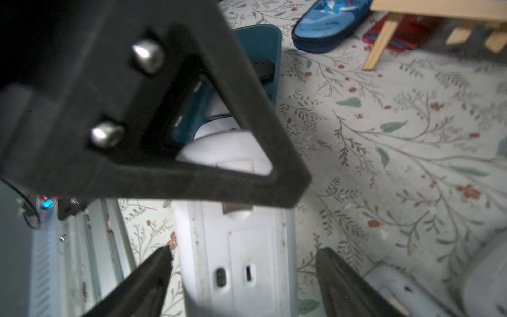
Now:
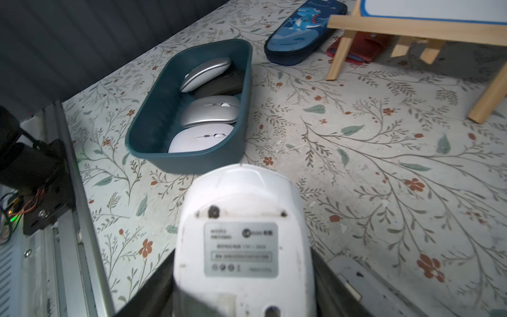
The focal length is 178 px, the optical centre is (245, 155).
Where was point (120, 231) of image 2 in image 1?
[148, 222]
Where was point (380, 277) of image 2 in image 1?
[427, 291]
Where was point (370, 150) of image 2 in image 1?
[414, 150]
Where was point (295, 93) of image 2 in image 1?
[327, 83]
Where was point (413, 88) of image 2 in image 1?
[467, 80]
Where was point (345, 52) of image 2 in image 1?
[388, 38]
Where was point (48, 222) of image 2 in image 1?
[80, 209]
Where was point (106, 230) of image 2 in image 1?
[134, 221]
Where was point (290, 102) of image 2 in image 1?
[321, 94]
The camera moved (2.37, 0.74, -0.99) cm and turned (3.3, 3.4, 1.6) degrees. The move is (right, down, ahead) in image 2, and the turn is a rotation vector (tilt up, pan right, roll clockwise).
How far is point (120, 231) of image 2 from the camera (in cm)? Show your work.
In image 1: (148, 222)
Lens distortion: small
Without the rotation = (148, 222) rotated by (-3.3, -3.4, -1.6) degrees = (133, 240)
Parallax in x = 133 - 120 = 13 px
Pixels from centre = 133 - 245 = -112 px
Depth = (focal length * move right - pixels from centre * move ahead) / parallax = (178 * 2.37 - (-112) * (-0.99)) / 13 = (421.86 - 110.88) / 13 = 310.98 / 13 = 23.9 cm
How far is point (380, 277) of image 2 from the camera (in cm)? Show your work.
In image 1: (427, 291)
Lens distortion: small, but non-square pixels can throw off triangulation
Depth: about 15.8 cm
